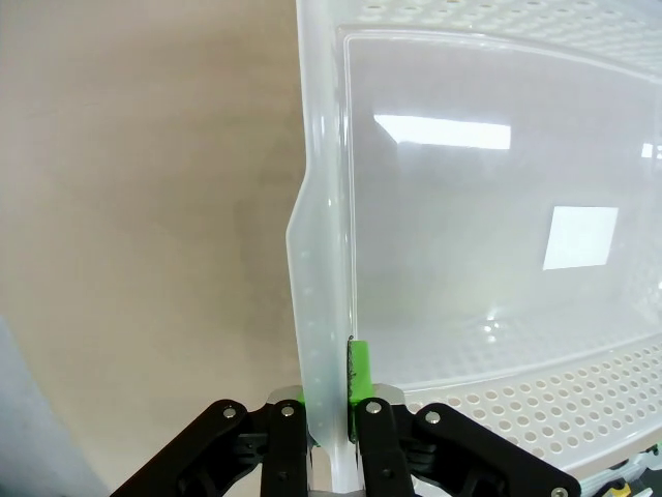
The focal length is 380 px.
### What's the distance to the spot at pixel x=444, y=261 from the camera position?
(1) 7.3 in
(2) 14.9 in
1

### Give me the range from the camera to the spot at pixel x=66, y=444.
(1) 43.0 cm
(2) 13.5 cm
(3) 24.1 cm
3

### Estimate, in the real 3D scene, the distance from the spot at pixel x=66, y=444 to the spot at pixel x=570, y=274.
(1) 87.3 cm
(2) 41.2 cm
2

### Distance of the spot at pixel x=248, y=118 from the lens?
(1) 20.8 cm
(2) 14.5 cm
2

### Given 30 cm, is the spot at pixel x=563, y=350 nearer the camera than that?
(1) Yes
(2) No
1

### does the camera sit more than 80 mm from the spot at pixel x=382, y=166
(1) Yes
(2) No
1

